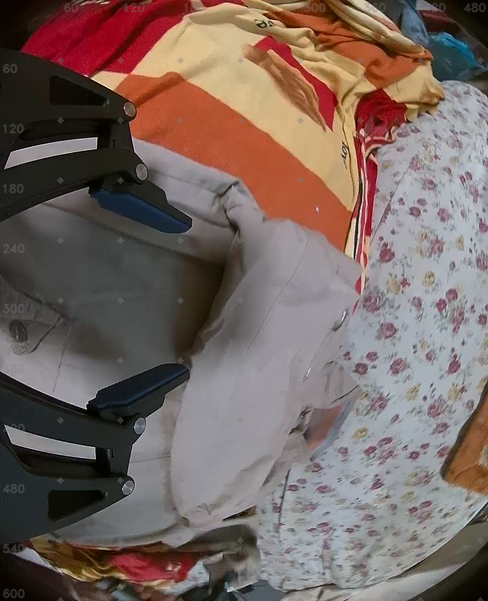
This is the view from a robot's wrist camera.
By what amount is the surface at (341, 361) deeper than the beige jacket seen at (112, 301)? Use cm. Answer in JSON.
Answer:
{"result_cm": 19.1}
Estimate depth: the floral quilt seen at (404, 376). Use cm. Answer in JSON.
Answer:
{"result_cm": 26.9}
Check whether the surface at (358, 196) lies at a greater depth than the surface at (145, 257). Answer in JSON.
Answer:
{"result": true}
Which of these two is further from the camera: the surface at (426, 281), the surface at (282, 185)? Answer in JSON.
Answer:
{"result": "surface at (426, 281)"}
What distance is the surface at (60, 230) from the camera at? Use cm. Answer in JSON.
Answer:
{"result_cm": 9.1}
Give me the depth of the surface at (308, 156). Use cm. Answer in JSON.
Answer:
{"result_cm": 20.1}
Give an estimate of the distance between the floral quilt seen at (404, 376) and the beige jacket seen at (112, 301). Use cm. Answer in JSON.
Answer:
{"result_cm": 37.1}
